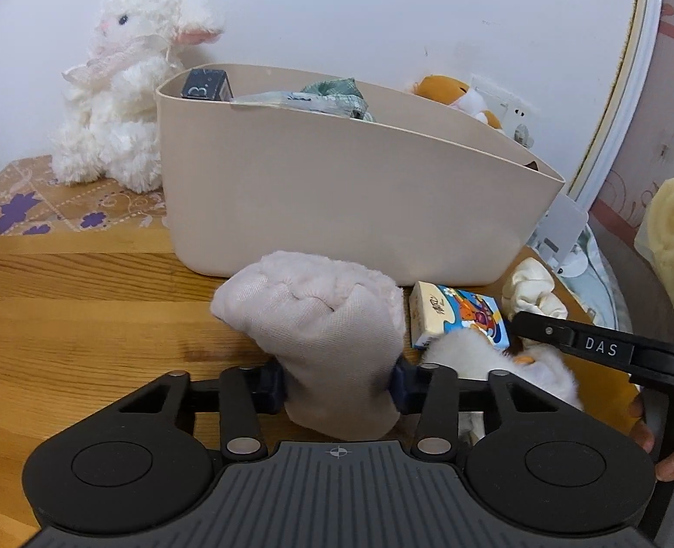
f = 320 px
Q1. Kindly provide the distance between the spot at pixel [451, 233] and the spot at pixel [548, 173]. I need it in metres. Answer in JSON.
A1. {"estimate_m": 0.124}

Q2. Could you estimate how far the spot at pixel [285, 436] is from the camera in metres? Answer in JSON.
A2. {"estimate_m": 0.137}

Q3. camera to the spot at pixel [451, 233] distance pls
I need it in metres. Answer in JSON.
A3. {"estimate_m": 0.199}

